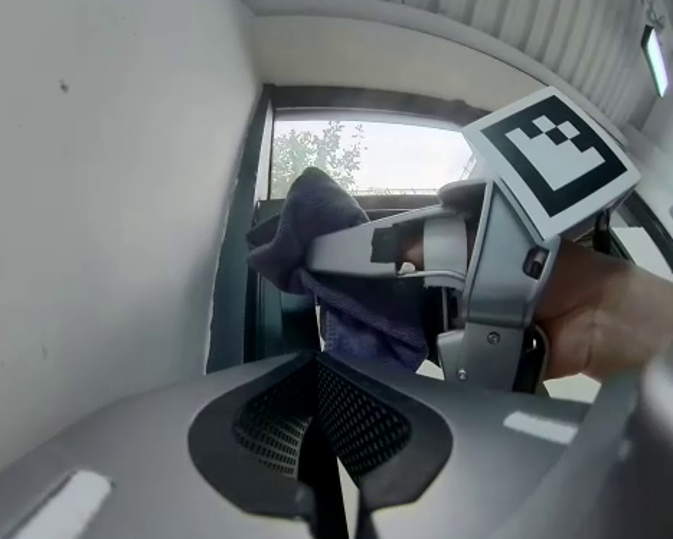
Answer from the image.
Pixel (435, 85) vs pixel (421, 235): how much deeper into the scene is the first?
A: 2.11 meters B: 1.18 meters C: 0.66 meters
C
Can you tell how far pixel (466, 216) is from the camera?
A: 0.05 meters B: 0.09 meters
B
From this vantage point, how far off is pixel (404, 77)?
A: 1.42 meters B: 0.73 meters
B
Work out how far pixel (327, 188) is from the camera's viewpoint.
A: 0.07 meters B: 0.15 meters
B
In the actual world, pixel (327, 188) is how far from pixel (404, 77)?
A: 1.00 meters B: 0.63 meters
A
